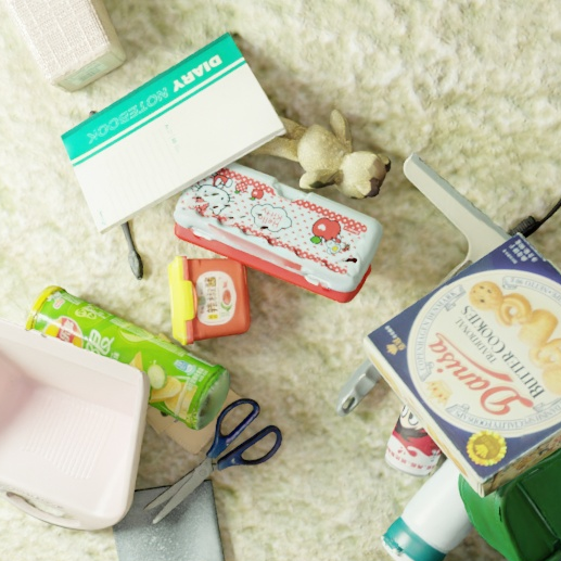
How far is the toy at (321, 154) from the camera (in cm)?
100.9
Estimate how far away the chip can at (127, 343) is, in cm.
103.4
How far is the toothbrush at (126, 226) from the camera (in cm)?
106.6
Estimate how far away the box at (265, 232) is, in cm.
98.3
